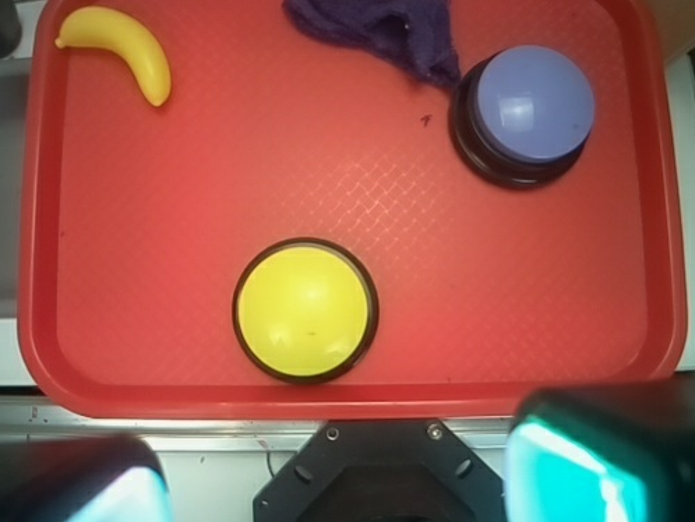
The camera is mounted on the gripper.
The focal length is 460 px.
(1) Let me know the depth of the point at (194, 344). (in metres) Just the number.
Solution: 0.278
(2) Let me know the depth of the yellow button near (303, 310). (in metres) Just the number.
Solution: 0.248
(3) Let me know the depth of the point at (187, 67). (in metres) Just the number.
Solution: 0.300
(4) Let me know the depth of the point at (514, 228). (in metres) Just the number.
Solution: 0.293
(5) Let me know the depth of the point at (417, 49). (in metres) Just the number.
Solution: 0.281
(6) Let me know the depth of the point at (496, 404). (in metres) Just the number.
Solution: 0.267
